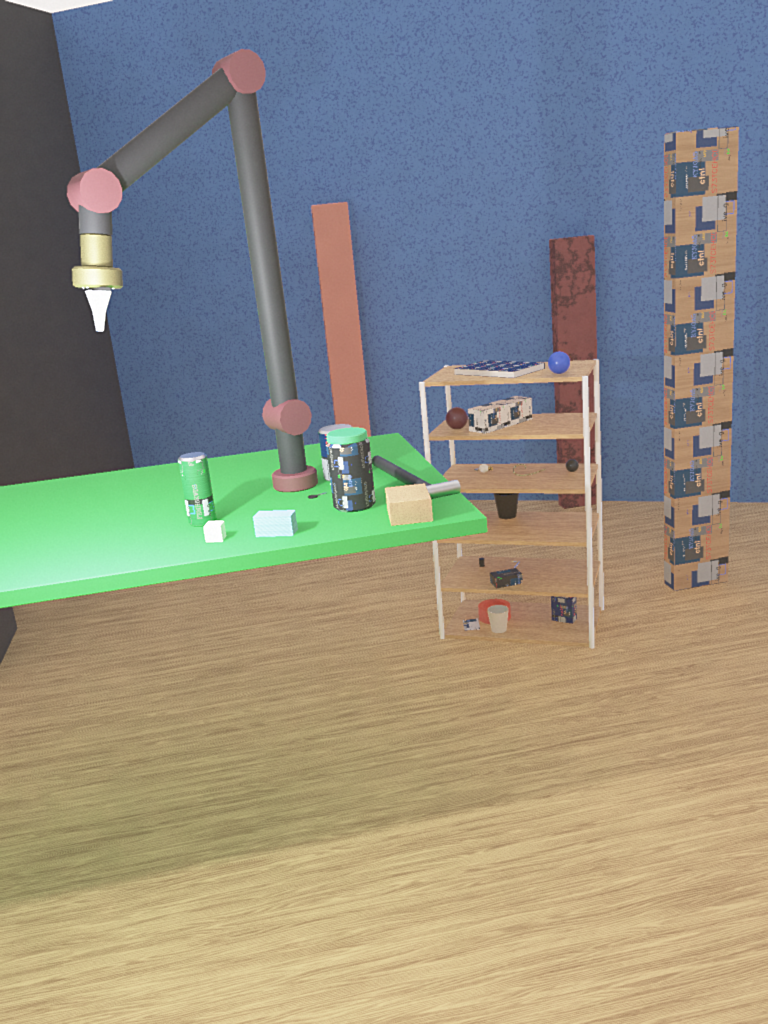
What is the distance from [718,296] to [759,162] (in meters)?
1.09

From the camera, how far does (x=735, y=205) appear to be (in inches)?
115.17

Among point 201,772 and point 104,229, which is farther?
point 201,772

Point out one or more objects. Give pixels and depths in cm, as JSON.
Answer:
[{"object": "jar", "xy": [350, 469], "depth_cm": 167.5}, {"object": "box", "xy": [409, 504], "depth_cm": 159.8}]

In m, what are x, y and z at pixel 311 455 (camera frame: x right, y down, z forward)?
(-0.173, -0.135, 2.166)

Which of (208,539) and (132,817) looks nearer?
(208,539)

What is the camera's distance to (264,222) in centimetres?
172.8

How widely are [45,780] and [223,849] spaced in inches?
25.88

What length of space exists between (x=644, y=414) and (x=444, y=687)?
1.98 meters

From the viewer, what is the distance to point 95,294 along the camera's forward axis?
5.228ft

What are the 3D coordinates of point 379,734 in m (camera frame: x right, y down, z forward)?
(-0.013, 0.628, 2.558)

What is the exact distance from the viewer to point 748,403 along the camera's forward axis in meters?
4.01

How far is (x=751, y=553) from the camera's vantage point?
140.35 inches

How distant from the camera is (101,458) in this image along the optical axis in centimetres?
488.2

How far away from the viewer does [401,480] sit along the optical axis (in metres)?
1.85

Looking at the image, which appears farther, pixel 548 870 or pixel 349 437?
pixel 548 870

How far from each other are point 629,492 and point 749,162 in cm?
150.1

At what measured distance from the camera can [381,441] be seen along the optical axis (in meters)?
2.24
